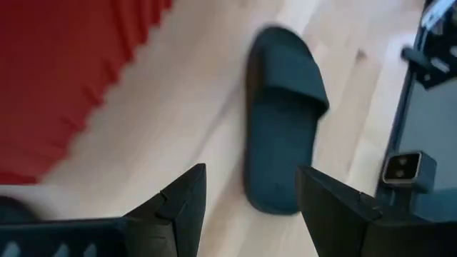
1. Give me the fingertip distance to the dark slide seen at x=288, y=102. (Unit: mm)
approximately 194 millimetres
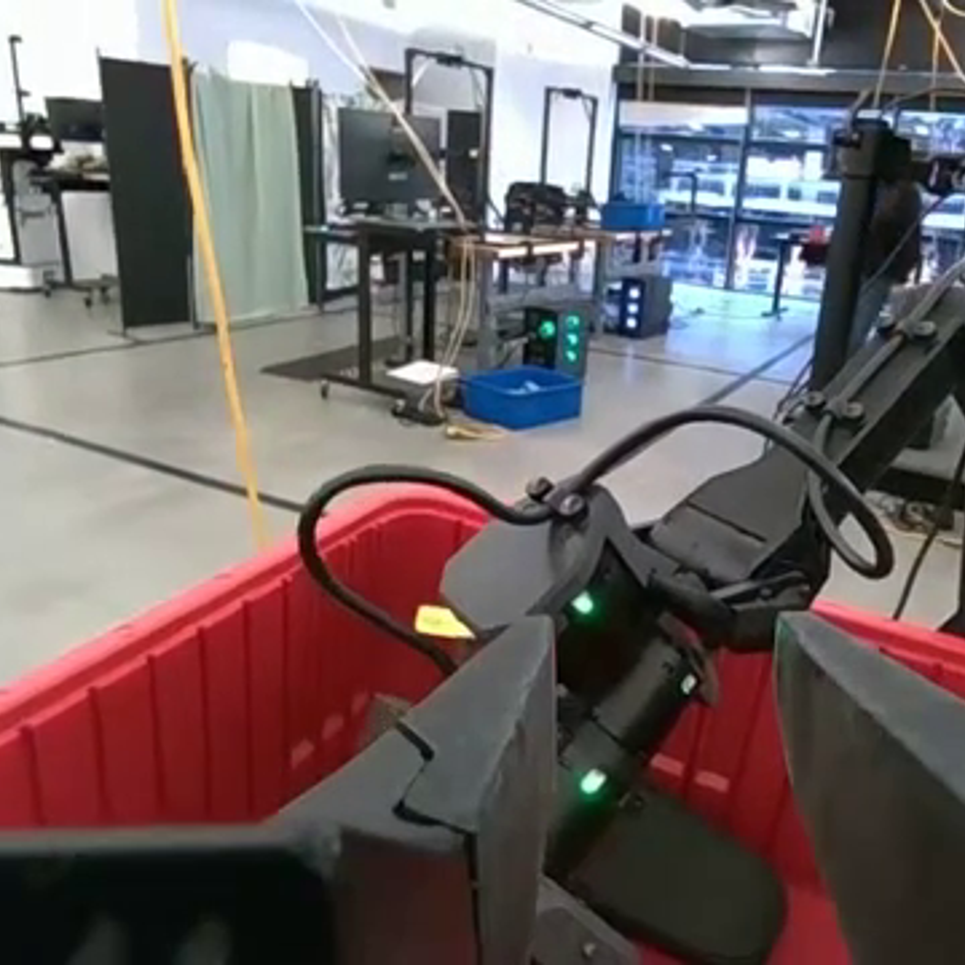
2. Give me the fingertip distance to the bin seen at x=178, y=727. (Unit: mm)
approximately 405 millimetres
